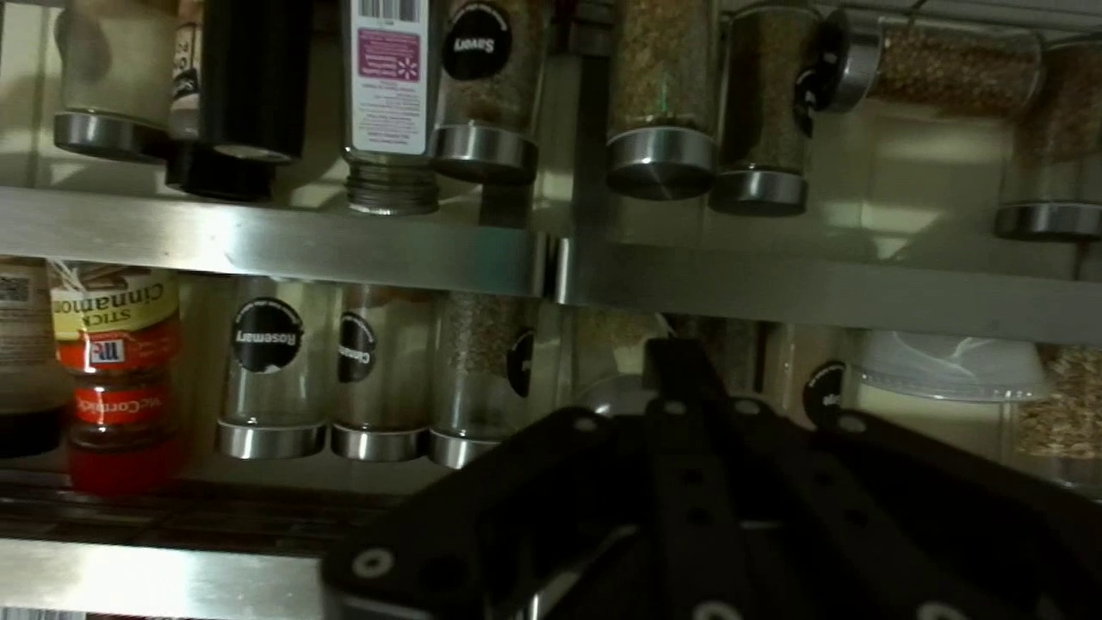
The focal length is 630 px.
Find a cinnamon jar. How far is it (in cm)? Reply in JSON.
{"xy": [379, 383], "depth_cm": 27.2}
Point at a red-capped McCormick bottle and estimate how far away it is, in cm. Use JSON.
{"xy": [120, 406], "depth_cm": 26.6}
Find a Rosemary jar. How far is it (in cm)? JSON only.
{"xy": [267, 371], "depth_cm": 25.9}
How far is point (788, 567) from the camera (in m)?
0.09
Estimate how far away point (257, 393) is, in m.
0.26
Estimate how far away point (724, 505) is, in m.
0.09
